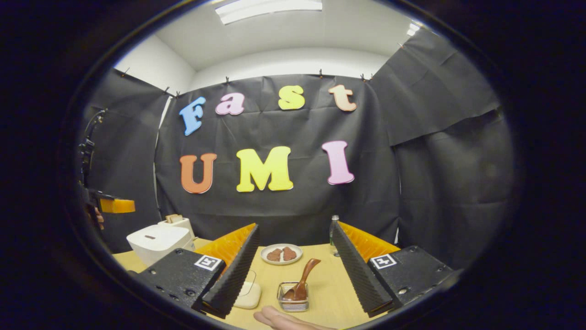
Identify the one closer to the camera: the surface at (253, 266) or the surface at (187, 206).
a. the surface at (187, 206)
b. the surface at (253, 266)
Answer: b
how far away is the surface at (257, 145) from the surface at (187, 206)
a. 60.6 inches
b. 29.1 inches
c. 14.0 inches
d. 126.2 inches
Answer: b
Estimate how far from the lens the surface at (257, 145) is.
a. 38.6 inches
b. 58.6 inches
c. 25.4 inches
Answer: a
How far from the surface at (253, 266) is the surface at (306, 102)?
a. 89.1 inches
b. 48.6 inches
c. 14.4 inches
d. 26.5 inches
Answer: b
